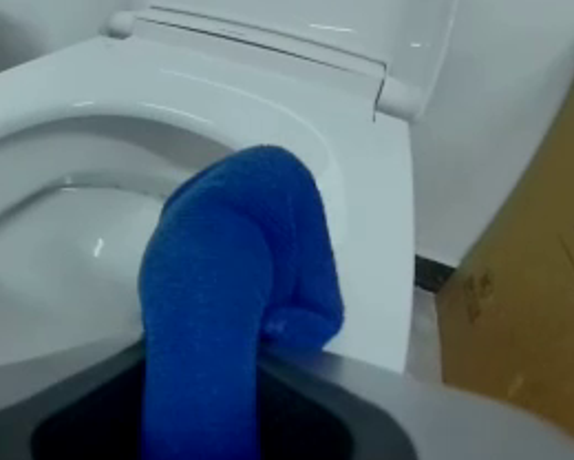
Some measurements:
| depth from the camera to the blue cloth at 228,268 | 0.089 m |
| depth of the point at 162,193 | 0.354 m |
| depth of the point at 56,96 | 0.219 m |
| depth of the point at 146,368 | 0.082 m |
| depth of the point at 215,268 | 0.087 m |
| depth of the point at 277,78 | 0.323 m |
